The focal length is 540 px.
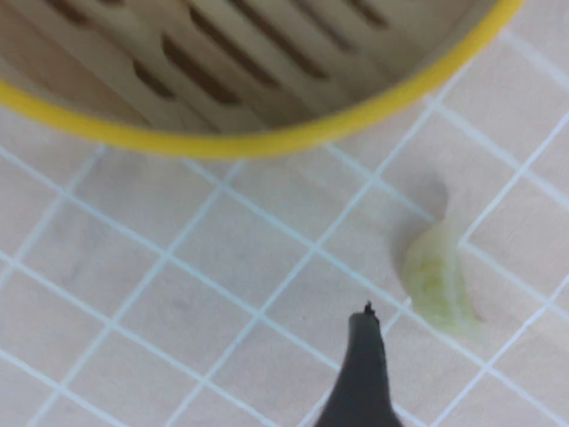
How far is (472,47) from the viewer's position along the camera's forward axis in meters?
0.183

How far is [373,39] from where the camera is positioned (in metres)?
0.209

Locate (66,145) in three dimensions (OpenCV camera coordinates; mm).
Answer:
(-87, -27, 218)

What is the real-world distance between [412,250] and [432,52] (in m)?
0.079

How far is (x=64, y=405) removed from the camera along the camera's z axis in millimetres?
239

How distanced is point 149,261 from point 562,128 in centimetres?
17.8

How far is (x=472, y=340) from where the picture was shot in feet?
0.771

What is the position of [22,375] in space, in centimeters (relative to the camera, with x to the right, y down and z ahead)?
(-11.4, 7.1, 23.6)

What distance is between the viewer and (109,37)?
20.8 centimetres

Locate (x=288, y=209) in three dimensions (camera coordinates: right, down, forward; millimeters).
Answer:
(2, -2, 224)

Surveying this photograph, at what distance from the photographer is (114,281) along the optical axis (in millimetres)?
229

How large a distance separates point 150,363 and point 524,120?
0.616ft

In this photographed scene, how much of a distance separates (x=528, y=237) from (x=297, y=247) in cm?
9.7

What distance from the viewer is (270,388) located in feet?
0.784

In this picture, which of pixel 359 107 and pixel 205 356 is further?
pixel 205 356

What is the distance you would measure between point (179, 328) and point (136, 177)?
0.067 meters

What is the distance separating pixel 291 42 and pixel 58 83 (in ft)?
0.299

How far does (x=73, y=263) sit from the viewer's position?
227 millimetres

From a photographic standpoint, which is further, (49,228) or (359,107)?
(49,228)

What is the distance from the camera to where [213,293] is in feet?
0.756

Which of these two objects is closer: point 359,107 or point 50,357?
point 359,107
